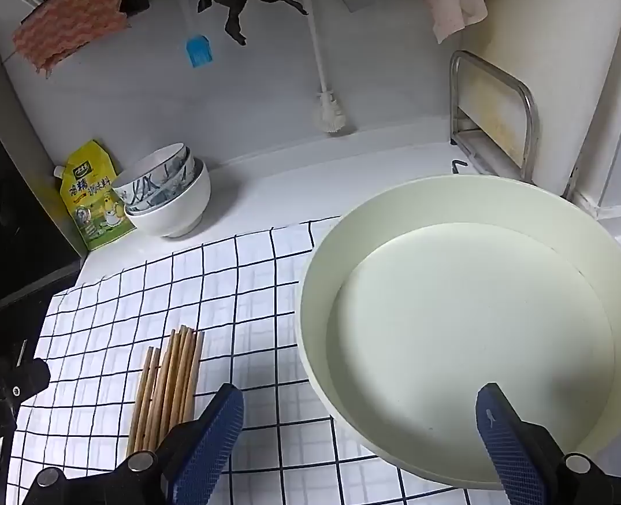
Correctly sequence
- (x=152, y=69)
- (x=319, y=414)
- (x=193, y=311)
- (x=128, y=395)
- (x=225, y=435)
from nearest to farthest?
1. (x=225, y=435)
2. (x=319, y=414)
3. (x=128, y=395)
4. (x=193, y=311)
5. (x=152, y=69)

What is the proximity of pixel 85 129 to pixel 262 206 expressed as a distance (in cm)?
33.8

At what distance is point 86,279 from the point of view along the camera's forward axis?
0.521 m

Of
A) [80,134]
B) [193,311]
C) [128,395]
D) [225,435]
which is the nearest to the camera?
[225,435]

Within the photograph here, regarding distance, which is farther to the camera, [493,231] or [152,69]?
[152,69]

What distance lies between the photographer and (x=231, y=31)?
35.7 centimetres

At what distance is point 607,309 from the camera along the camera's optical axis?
0.238 meters

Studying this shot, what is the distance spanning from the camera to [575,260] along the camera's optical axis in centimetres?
28.2

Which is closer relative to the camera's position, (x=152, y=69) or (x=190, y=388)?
(x=190, y=388)

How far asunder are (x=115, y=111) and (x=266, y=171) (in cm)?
27.3

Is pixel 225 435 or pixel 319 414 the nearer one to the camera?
pixel 225 435

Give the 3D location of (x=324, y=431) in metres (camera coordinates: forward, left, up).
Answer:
(0.266, -0.009, -0.146)

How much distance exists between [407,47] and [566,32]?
25.4cm

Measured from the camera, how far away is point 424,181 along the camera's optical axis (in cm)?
33.6

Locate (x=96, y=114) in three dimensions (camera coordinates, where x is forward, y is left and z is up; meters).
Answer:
(0.465, 0.345, 0.230)

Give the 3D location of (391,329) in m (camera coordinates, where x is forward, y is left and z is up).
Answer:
(0.293, -0.069, -0.065)

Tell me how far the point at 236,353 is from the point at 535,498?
0.318 metres

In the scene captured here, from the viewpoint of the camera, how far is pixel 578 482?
1.90 inches

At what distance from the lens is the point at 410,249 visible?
0.349 meters

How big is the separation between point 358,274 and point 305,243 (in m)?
0.091

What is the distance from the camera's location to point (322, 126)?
0.509 metres

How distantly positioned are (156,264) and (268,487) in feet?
1.058

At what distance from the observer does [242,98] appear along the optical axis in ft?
1.590
